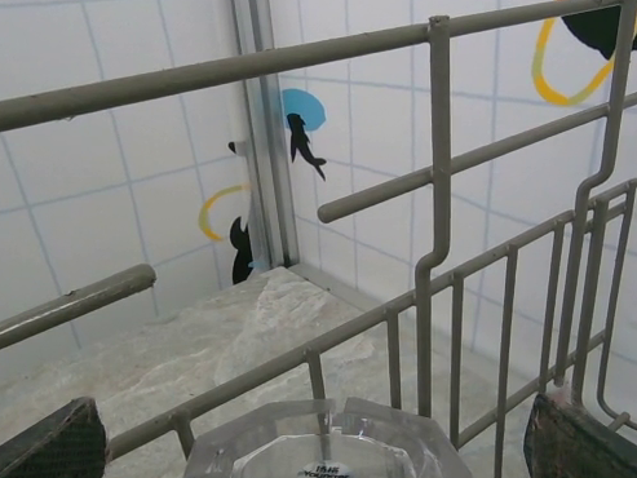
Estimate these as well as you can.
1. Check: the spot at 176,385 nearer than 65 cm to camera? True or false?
True
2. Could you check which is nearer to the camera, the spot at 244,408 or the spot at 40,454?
The spot at 40,454
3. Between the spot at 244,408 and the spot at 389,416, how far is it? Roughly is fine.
25 cm
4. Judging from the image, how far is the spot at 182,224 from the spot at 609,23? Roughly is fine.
41 cm
